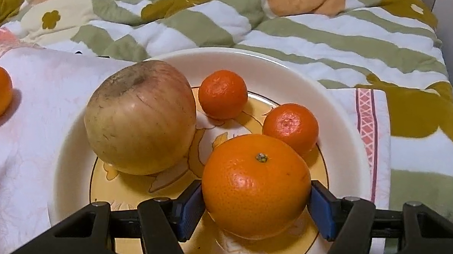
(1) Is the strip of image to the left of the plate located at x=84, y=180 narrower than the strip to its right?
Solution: Yes.
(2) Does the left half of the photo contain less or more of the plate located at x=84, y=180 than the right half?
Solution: More.
